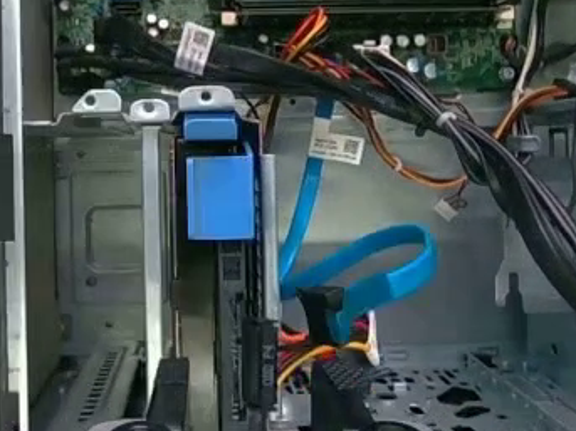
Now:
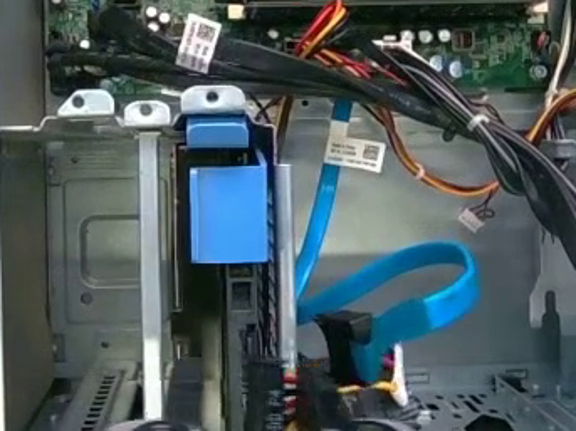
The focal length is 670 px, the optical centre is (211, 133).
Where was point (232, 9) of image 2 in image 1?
[225, 16]
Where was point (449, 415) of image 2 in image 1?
[423, 386]
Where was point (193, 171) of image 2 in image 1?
[190, 161]
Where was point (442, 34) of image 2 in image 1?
[418, 38]
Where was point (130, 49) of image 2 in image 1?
[132, 53]
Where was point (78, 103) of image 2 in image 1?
[90, 101]
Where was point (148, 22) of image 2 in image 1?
[148, 28]
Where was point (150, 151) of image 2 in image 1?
[152, 144]
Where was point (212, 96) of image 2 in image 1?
[206, 95]
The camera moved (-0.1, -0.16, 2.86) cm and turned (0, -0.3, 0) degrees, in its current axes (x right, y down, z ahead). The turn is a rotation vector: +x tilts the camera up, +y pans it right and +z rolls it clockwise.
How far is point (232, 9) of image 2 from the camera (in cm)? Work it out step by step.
Match in image 1: (225, 16)
Lens distortion: small
Corrected for the turn = (225, 16) rotated by (0, 0.3, 0) degrees = (229, 16)
Shift in y = 16 - 9 = 7 px, too small to triangulate
Depth by eye ≈ 30.1 cm
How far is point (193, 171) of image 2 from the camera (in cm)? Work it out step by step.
Match in image 1: (190, 161)
Lens distortion: small
Corrected for the turn = (190, 161) rotated by (0, 0.3, 0) degrees = (194, 161)
Shift in y = 161 - 171 = -10 px
Pixels from centre = 161 - 133 = 28 px
Depth = (focal length · move down - pixels from centre · move ahead) / shift = (670 · (-0.16) - 28 · 2.86) / (-10) = (-107.2 - 80.08) / (-10) = -187.28 / (-10) = 18.7 cm
